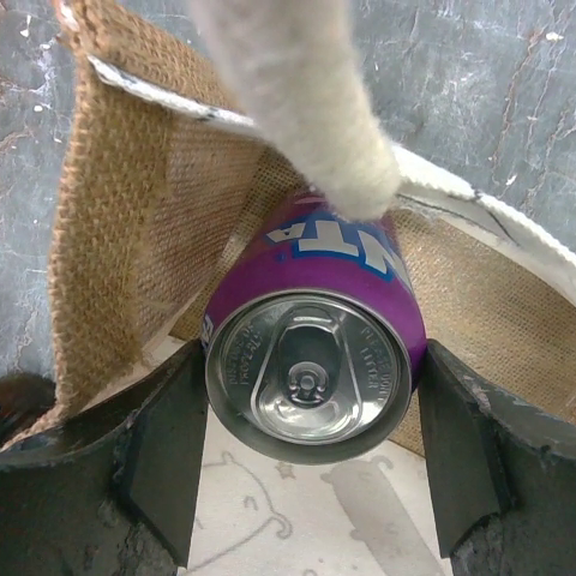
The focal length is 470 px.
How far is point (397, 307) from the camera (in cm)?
11.8
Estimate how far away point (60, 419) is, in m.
0.099
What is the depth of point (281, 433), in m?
0.125
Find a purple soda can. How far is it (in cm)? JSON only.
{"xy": [313, 330], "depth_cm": 11.2}
